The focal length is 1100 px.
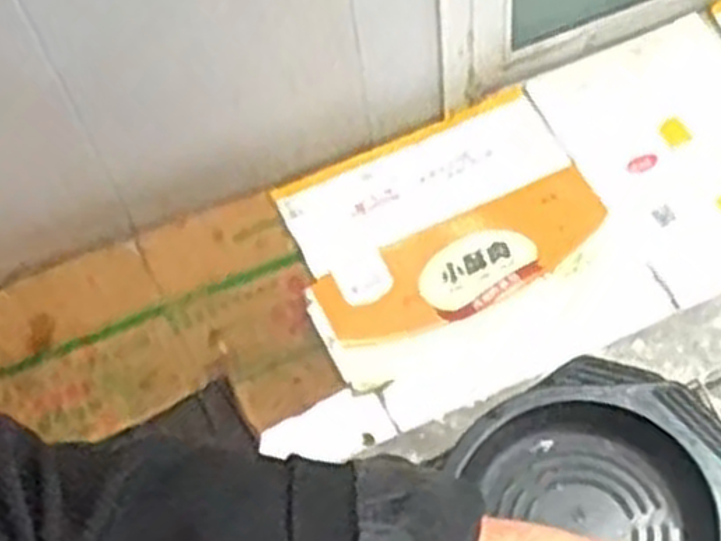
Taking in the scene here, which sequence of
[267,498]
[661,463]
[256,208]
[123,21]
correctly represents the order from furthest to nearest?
[256,208] > [123,21] > [661,463] > [267,498]

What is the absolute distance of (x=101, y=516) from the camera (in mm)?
356

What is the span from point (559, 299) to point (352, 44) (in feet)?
1.585

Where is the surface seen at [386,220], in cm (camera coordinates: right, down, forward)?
(4.1, -7.7, 170.4)

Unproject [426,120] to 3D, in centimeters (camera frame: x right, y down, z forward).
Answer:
(10.7, -23.9, 176.9)

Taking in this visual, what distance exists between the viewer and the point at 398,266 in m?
1.667

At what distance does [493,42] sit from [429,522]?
140.1cm

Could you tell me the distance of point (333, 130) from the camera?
1.738m

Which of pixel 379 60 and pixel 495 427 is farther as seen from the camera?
pixel 379 60

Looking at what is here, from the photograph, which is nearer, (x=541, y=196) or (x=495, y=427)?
(x=495, y=427)

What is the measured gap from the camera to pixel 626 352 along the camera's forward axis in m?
0.721

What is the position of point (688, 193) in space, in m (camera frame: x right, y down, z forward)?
(0.509, -0.120, 1.680)

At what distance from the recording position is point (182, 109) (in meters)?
1.682

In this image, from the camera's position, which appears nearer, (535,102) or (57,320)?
(57,320)

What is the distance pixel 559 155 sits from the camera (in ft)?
5.717

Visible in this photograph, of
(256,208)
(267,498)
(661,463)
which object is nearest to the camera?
(267,498)

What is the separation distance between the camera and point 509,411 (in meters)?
0.656

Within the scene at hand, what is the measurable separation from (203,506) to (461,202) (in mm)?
1369

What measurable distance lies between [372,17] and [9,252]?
660 mm

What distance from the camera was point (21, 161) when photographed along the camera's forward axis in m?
1.712

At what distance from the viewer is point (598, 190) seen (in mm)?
1704

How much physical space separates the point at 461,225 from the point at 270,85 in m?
0.353

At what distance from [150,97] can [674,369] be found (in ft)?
3.688
